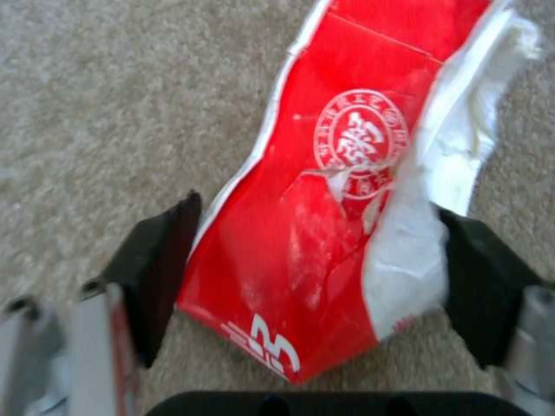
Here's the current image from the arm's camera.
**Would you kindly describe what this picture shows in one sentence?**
A crumpled red and white packet with a round white emblem is seen between the dark fingers of a gripper, above a greyish-beige carpet-like surface.

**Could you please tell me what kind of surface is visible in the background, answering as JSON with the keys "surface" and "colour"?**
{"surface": "carpet", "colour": "greyish beige"}

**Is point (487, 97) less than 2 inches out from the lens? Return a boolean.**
false

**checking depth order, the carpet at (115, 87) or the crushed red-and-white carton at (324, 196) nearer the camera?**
The crushed red-and-white carton sits closer.

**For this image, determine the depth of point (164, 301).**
It's about 3.5 inches away.

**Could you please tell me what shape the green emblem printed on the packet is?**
The emblem is round, but it is white rather than green.

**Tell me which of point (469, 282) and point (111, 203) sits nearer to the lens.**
The closer one is point (469, 282).

